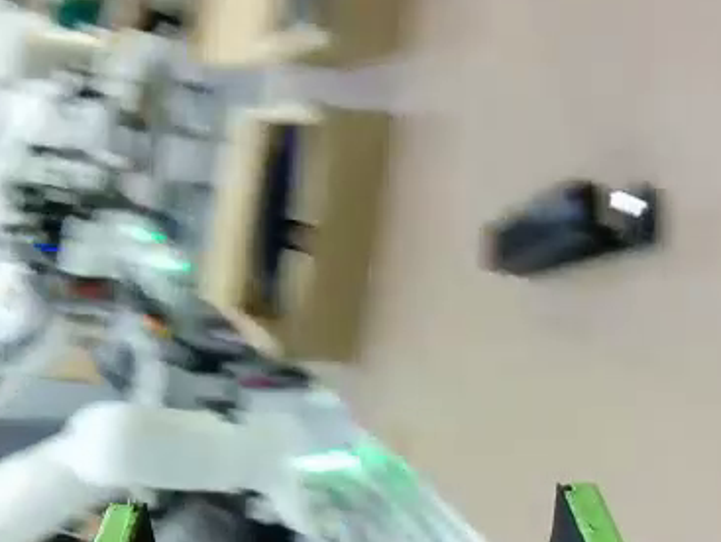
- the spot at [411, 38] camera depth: 0.644 m
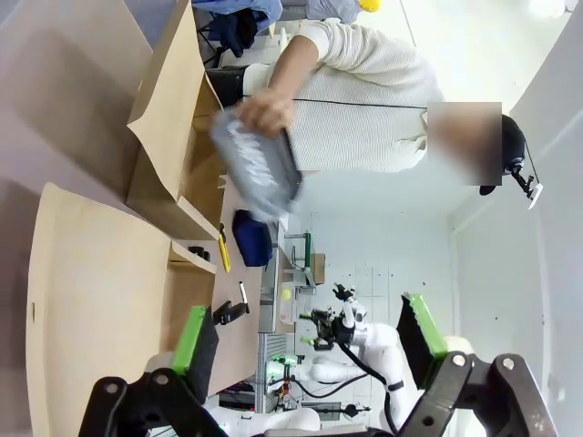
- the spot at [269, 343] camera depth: 2.039 m
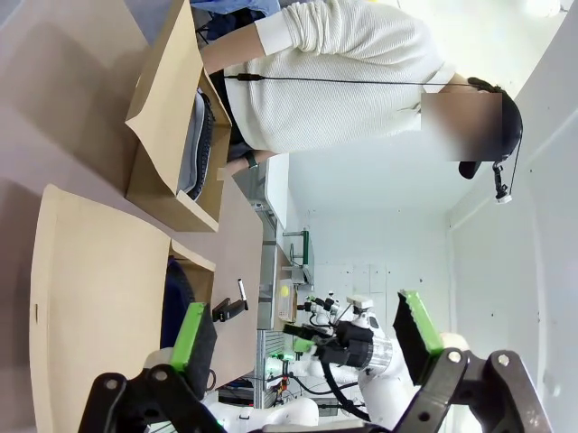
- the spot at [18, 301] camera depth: 0.240 m
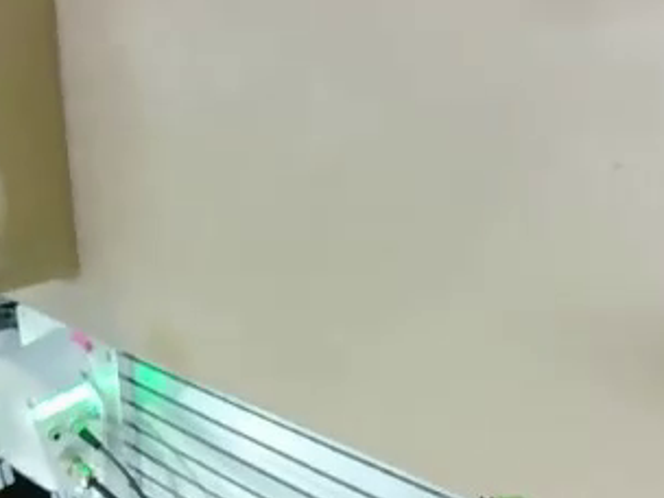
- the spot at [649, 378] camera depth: 0.322 m
